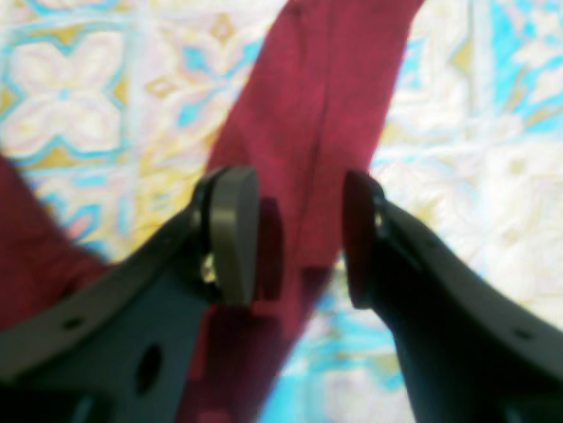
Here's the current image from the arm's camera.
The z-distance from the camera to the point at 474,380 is 5.4 cm.
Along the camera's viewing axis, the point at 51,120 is 18.2 cm out.
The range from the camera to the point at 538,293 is 14.5 cm.
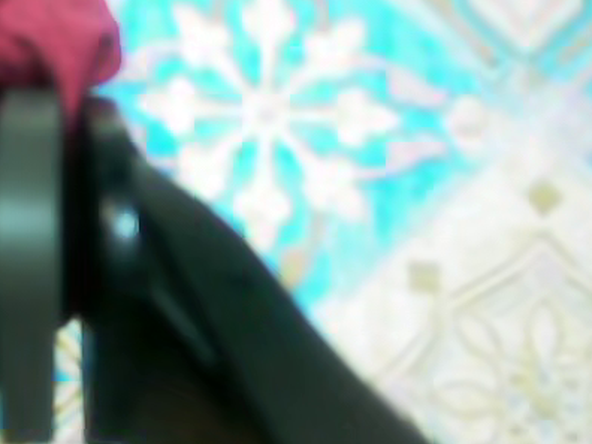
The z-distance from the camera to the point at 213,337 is 7.6 cm.
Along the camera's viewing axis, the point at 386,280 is 20.1 cm out.
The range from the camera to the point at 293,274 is 19.6 cm.
